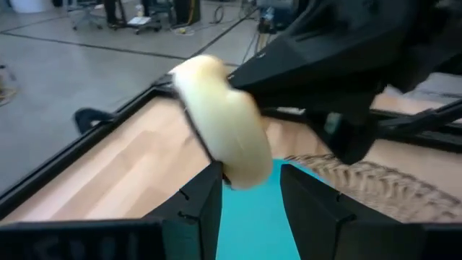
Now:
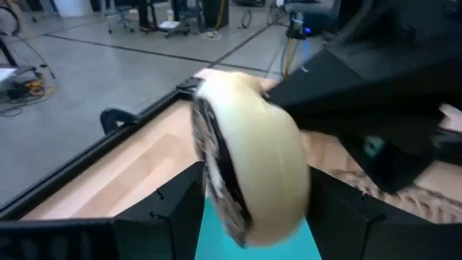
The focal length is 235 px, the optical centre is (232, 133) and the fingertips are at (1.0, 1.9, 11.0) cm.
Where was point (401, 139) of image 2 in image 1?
[347, 112]
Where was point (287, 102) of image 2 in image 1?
[246, 84]
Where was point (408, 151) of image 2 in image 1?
[354, 123]
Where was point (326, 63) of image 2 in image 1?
[279, 49]
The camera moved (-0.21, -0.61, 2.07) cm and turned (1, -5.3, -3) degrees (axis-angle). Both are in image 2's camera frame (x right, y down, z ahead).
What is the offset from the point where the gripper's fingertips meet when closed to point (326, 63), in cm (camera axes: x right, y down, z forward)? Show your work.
Same point in image 1: (279, 49)
Lens distortion: small
With the camera's turn undone = (279, 49) rotated by (-1, 5.3, 3) degrees = (306, 55)
Disparity in x = 306 − 326 = -20 px
Pixels from centre = 306 − 232 = 74 px
Depth = (focal length × move right − pixels from centre × move ahead) ÷ disparity = (235 × (-0.21) − 74 × 2.07) ÷ (-20) = (-49.35 − 153.18) ÷ (-20) = -202.53 ÷ (-20) = 10.1 cm
Right of the camera = (x − centre x) × depth ÷ focal length = (326 − 232) × 10.1 ÷ 235 = 4.0 cm
Down from the camera = (y − centre y) × depth ÷ focal length = (63 − 133) × 10.1 ÷ 235 = -3.0 cm
From the fingertips = (right, down, depth) − fingertips = (4.0, -3.0, 10.1) − (1.0, 1.9, 11.0) = (3.0, -4.9, -0.9) cm
If I closed now, would that point be between the fingertips? no
